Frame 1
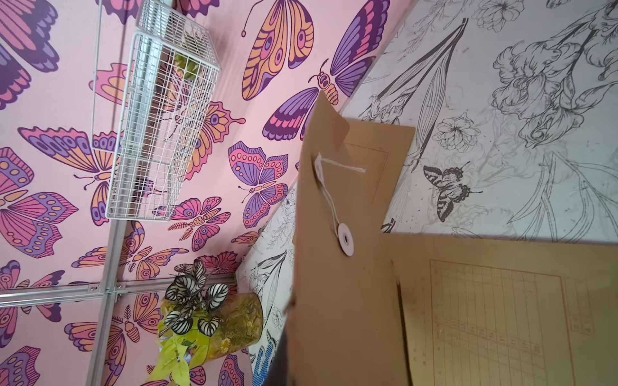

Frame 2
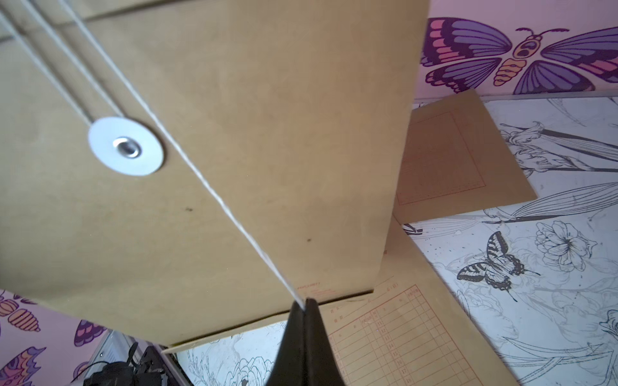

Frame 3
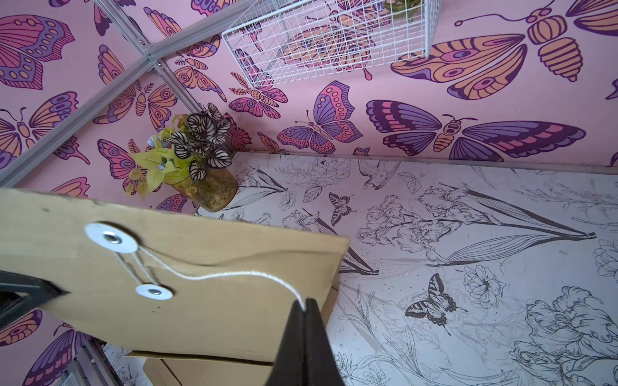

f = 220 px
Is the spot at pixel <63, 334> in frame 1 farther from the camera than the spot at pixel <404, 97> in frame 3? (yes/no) yes
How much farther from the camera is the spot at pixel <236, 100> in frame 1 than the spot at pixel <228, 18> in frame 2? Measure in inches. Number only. 15.9
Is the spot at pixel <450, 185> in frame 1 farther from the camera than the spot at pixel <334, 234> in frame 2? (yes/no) yes
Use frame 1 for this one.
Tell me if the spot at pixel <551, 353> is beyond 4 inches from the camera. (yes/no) yes
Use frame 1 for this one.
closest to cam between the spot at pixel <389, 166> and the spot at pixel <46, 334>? spot at pixel <389, 166>
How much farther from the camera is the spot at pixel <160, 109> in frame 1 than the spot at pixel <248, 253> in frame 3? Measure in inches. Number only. 11.8
